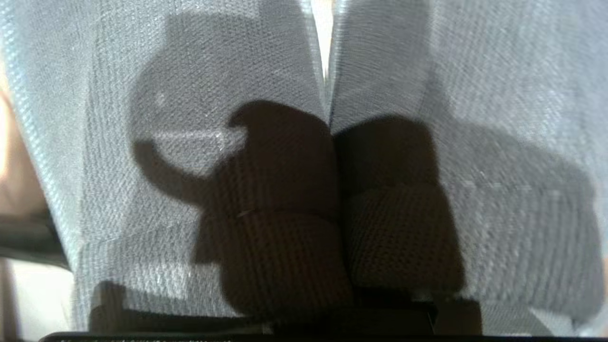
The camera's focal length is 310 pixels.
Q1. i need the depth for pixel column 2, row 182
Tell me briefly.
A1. The camera is 0.510 metres from pixel column 2, row 182.

